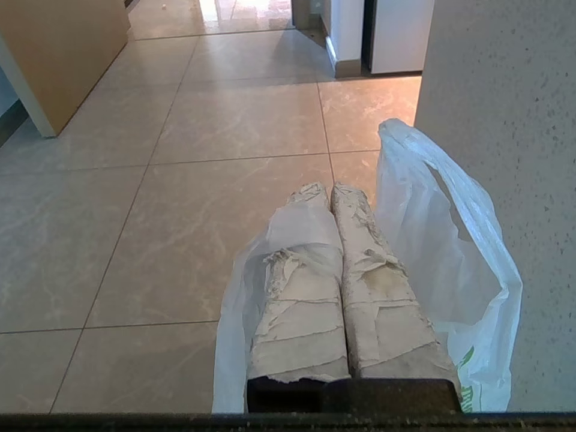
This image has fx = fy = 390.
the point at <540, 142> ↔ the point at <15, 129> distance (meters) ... 1.82
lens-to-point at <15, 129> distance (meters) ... 1.55
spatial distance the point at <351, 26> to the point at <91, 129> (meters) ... 1.12
